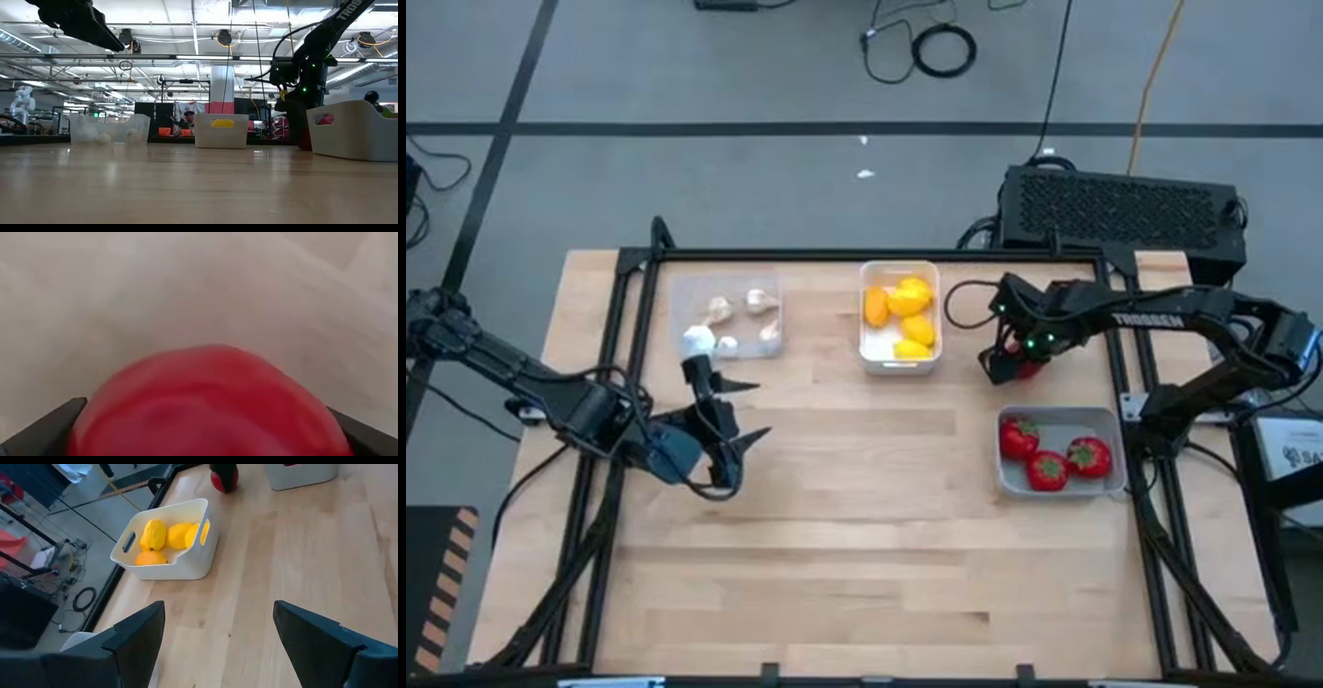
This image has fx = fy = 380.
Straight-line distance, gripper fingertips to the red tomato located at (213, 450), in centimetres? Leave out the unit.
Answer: 4.3
